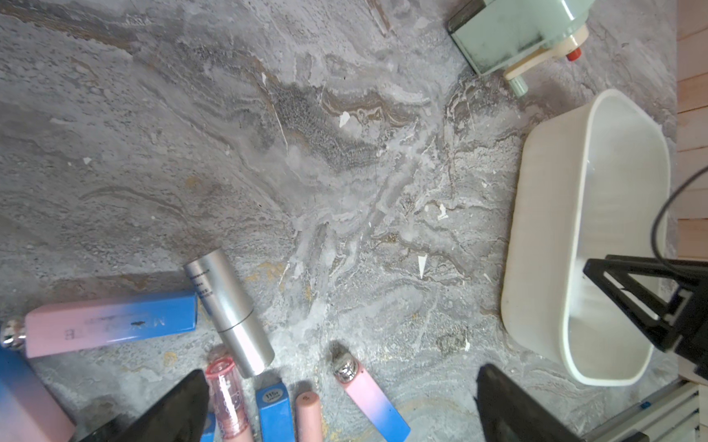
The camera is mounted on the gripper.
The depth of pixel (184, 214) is 160 millimetres.
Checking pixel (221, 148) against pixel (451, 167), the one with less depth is pixel (221, 148).
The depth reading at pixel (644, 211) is 314 millimetres.
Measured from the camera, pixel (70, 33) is 136 millimetres away.
